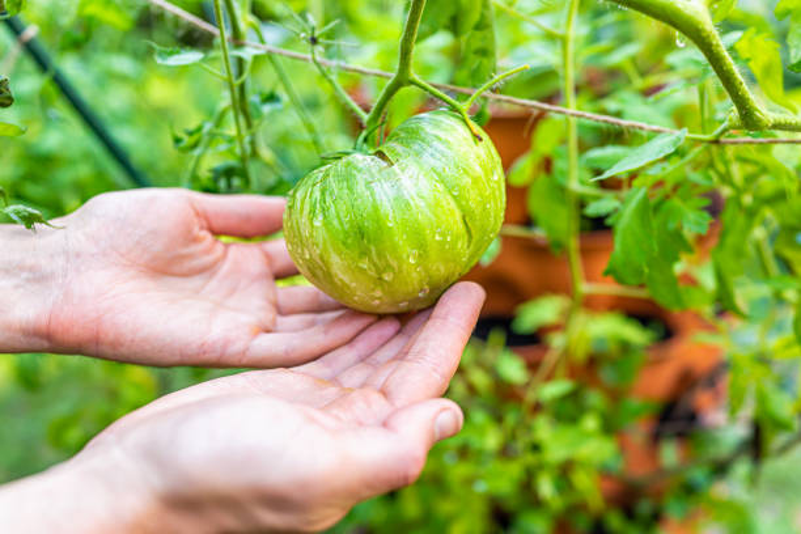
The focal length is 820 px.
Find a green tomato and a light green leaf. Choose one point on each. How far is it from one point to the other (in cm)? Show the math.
Green tomato: at (399, 215), depth ≈ 38.5 cm
Light green leaf: at (647, 153), depth ≈ 37.6 cm
Offset in the image plane ≈ 11.7 cm
Depth offset = 38.5 − 37.6 = 0.9 cm
Distance = √(offset in the image plane² + depth offset²) = √(11.7² + 0.9²) = 11.7 cm
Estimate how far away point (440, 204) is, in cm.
38.9
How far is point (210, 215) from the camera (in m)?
0.535
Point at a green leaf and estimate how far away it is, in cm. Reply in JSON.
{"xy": [647, 250], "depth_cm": 43.3}
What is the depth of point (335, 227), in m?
0.393
